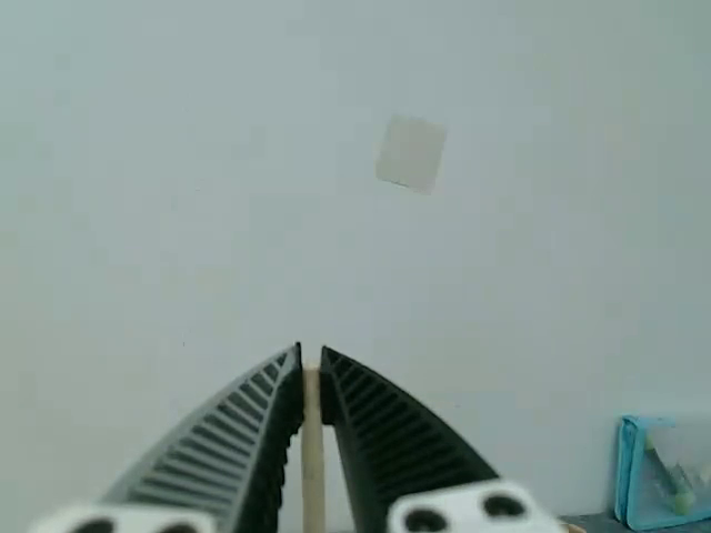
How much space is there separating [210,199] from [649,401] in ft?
1.62

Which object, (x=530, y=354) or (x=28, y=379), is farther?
(x=530, y=354)

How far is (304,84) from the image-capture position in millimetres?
372

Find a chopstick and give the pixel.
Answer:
(313, 472)

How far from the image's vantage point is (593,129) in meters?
0.45

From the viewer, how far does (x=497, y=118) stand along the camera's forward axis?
1.380 ft

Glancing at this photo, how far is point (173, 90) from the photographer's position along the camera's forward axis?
0.35 m

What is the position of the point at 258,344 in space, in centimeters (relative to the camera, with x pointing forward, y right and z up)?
(40.7, -7.8, -5.9)

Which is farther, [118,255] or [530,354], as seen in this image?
[530,354]

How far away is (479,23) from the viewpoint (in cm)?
39.9

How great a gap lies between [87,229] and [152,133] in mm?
81

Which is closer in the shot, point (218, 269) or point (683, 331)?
point (218, 269)

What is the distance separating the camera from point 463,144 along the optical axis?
0.42 meters

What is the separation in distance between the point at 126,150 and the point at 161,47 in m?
0.07

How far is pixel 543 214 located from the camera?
45.3 cm

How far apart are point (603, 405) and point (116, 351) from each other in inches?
18.36

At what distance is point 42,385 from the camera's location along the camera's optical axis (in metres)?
0.37

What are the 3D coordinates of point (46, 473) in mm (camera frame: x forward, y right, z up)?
(385, -236, -155)
